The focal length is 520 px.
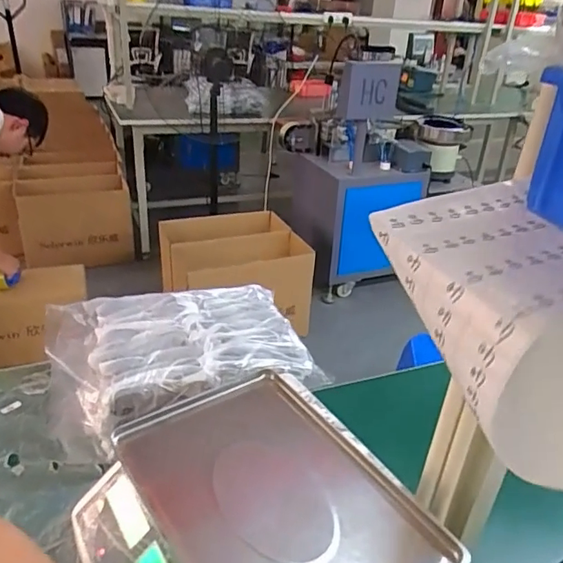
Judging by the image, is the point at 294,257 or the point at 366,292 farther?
the point at 366,292

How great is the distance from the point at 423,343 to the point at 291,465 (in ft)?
2.973

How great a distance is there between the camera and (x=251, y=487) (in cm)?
48.0

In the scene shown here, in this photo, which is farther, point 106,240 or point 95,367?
point 106,240

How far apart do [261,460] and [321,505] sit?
75mm

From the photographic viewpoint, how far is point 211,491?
18.73 inches

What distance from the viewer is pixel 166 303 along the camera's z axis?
0.716 meters

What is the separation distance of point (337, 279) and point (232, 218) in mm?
628

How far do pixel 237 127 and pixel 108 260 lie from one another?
3.274 ft

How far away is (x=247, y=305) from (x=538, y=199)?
491 mm

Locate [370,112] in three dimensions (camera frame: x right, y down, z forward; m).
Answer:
(0.382, -0.724, 2.202)

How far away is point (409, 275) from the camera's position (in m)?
0.249

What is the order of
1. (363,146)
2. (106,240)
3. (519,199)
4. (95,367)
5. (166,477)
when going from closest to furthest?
(519,199)
(166,477)
(95,367)
(363,146)
(106,240)

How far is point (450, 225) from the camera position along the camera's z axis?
10.57 inches

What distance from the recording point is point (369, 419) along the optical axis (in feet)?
3.263

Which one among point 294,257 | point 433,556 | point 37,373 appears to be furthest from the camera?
point 294,257

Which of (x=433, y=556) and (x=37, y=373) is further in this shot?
(x=37, y=373)

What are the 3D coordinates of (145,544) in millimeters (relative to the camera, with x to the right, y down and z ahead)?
(-123, 238, 466)

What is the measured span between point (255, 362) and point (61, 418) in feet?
0.769

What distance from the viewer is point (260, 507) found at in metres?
0.464

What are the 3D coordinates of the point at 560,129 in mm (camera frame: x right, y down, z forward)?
(143, -78, 265)

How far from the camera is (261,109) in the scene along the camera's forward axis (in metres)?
2.811

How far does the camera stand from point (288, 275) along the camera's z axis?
220.4cm
